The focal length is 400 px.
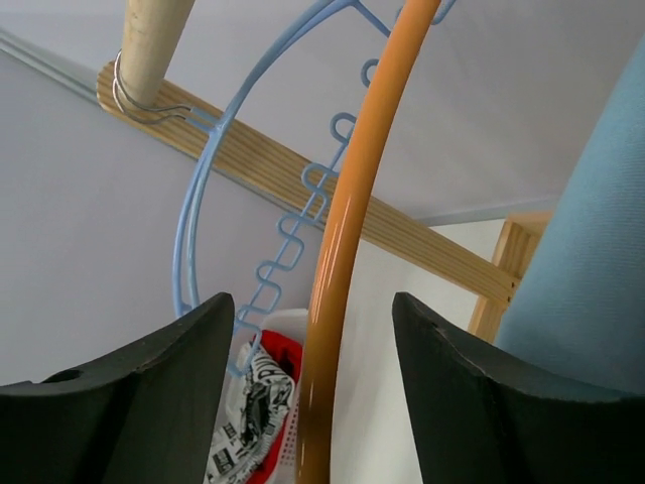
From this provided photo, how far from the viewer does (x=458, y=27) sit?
0.396 metres

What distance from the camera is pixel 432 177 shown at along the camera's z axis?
68.8 centimetres

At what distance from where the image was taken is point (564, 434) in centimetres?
5.1

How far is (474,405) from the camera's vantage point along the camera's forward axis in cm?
7.4

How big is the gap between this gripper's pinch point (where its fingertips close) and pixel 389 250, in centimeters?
32.5

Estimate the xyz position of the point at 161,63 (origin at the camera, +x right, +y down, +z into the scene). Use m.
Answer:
(-0.097, -0.111, 0.237)

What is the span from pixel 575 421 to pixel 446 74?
0.478 m

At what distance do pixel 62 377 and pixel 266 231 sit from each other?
96.2 centimetres

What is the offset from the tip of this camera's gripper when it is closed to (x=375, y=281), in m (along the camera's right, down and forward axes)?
(0.121, 0.060, 0.727)

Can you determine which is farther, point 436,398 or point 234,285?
point 234,285

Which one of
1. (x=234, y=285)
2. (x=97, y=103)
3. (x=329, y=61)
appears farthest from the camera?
(x=234, y=285)

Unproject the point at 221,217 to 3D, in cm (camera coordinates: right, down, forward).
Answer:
(-24.8, -6.9, 96.8)

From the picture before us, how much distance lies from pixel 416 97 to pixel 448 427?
49.4cm

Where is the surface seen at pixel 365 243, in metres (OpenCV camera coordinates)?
(0.106, -0.005, 0.977)

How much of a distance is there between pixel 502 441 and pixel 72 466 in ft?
0.217

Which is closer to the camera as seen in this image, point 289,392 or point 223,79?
point 223,79

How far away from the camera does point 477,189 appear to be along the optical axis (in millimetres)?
667

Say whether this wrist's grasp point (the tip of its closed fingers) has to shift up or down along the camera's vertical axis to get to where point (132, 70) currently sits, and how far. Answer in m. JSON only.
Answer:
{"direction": "up", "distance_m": 0.132}

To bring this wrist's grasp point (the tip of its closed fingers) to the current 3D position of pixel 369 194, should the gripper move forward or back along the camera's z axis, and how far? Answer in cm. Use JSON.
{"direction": "back", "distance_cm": 5.0}

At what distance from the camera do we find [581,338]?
12.4 centimetres

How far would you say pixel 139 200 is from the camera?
2.854 feet

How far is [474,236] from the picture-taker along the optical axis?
2.310 feet

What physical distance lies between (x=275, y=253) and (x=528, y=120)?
2.288 feet

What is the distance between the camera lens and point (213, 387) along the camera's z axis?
12.0 centimetres

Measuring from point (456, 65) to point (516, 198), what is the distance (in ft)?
0.978

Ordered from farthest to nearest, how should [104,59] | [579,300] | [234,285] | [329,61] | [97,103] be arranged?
[234,285], [97,103], [104,59], [329,61], [579,300]

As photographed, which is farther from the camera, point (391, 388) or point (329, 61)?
point (391, 388)
